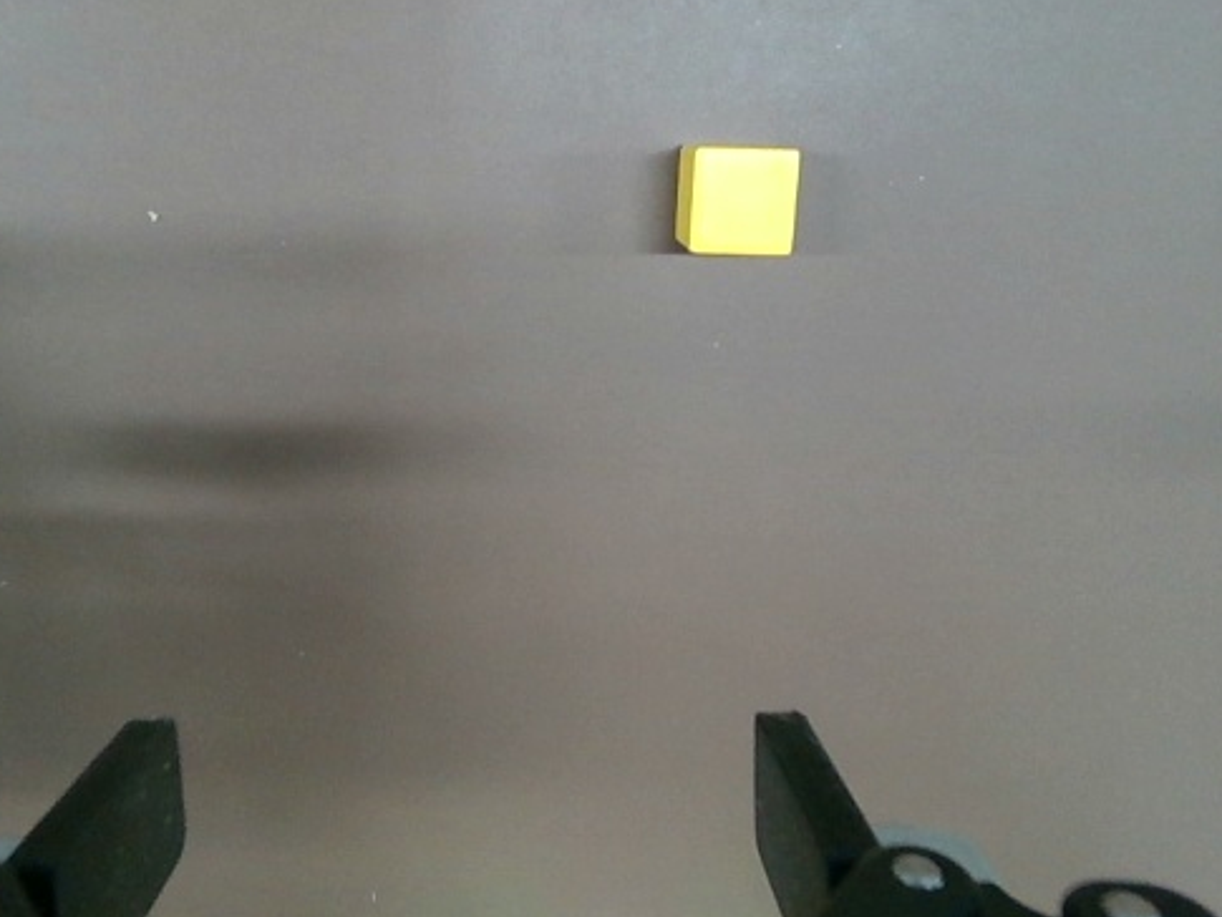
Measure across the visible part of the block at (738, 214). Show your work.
Physical size ≈ 5.2 cm
Edges: (738, 144), (738, 255)
Size in the image = 255 − 144 = 111 px
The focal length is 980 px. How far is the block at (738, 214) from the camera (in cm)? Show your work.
Distance = focal length × physical size ÷ size in the image = 980 × 5.2 ÷ 111 = 45.9 cm
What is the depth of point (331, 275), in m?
0.519
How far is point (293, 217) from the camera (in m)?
0.512
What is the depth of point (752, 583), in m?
0.563
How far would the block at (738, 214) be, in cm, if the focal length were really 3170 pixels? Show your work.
Distance = focal length × physical size ÷ size in the image = 3170 × 5.2 ÷ 111 = 148.5 cm
